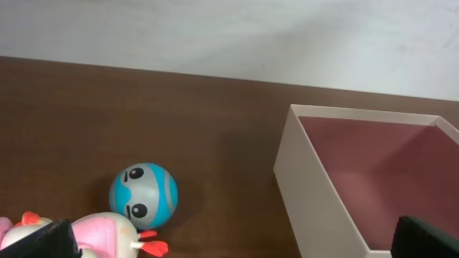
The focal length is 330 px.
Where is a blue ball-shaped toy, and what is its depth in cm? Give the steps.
Location: (143, 197)
Edge pixels: (118, 175), (172, 213)
Size in pixels = √((172 − 118)² + (213 − 175)²) = 66 px
Real size ≈ 5.6 cm
Depth = focal length × real size / size in pixels = 330 × 5.6 / 66 = 28.0 cm
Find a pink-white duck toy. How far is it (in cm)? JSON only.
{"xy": [107, 236], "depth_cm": 23.3}
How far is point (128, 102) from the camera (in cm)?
49.9
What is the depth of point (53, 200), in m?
0.316
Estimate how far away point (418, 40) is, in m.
0.639
